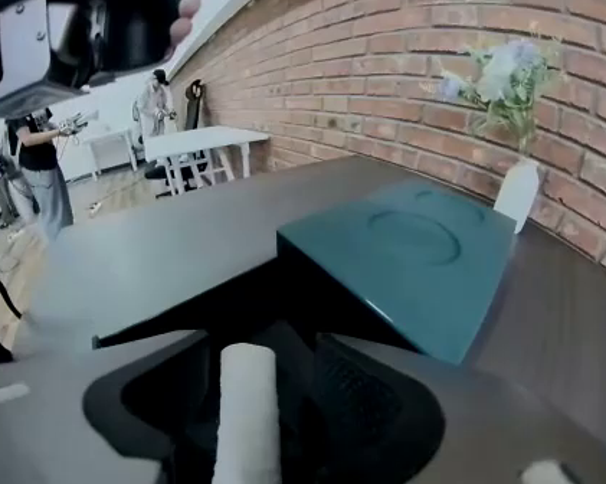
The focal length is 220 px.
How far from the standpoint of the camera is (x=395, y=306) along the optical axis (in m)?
0.117

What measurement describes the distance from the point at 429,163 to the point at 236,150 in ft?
3.441

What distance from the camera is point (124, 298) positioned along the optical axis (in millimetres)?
182

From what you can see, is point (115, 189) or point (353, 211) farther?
point (115, 189)

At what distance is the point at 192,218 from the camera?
317mm

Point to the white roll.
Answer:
(246,417)

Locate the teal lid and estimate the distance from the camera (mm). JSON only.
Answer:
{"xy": [415, 251], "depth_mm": 157}

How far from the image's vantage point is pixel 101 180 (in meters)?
2.541

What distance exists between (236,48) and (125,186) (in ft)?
8.349

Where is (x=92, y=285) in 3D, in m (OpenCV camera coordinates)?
(-0.246, 0.059, 0.184)

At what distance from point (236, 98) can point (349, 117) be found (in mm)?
843

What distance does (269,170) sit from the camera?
108.6 centimetres

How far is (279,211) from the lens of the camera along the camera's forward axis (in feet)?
1.135

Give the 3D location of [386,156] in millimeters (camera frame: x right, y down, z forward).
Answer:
(240, -234, 578)

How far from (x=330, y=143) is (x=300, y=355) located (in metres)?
0.690

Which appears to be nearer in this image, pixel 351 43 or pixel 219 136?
pixel 351 43

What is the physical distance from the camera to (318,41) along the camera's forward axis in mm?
554

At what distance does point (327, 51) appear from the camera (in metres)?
0.553

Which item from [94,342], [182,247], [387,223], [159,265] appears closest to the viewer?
[94,342]
